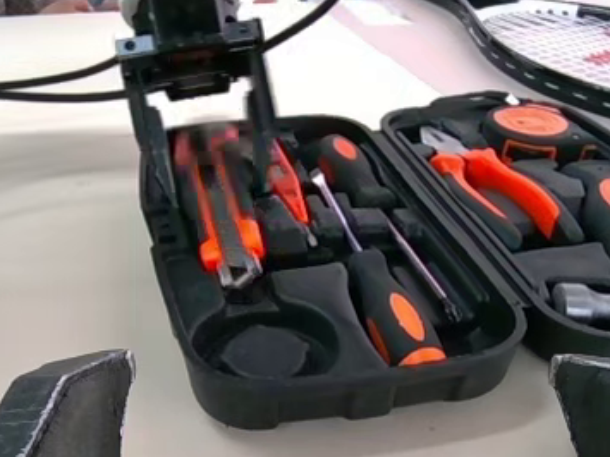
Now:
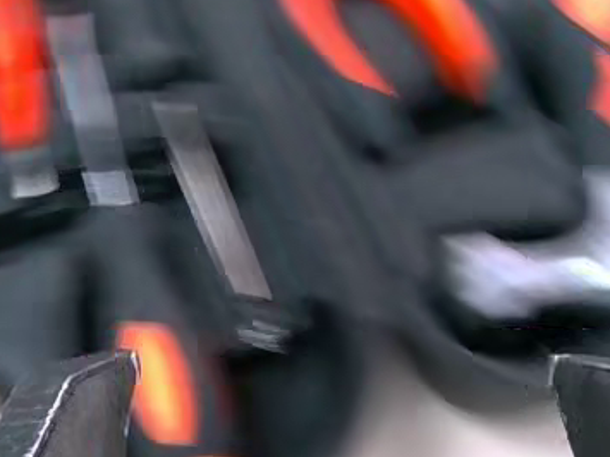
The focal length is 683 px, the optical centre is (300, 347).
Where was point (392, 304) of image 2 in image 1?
[528, 301]
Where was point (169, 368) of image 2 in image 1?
[408, 311]
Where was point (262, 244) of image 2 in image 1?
[449, 279]
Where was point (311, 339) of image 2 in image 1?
[482, 317]
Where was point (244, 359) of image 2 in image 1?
[443, 326]
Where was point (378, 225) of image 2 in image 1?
[515, 273]
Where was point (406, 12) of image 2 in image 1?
[516, 195]
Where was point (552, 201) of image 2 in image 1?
[605, 275]
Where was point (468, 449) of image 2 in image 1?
hidden
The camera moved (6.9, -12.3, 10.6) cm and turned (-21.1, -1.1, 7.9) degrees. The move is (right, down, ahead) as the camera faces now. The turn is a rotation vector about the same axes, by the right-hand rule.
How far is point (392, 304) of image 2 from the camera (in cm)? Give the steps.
Match in image 1: (528, 301)
Lens distortion: small
Without the rotation = (528, 301) rotated by (21.1, 1.1, -7.9) degrees = (541, -9)
Shift in y = -9 - 304 = -313 px
Pixels from centre = -9 - 347 = -356 px
Depth = (focal length * move down - pixels from centre * move ahead) / shift = (683 * (-12.3) - (-356) * 10.6) / (-313) = (-8400.9 - (-3773.6)) / (-313) = -4627.3 / (-313) = 14.8 cm
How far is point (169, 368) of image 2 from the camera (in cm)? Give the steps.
Match in image 1: (408, 311)
Lens distortion: small
Without the rotation = (408, 311) rotated by (21.1, 1.1, -7.9) degrees = (408, 24)
Shift in y = 24 - 368 = -344 px
Pixels from centre = 24 - 347 = -323 px
Depth = (focal length * move down - pixels from centre * move ahead) / shift = (683 * (-12.3) - (-323) * 10.6) / (-344) = (-8400.9 - (-3423.8)) / (-344) = -4977.1 / (-344) = 14.5 cm
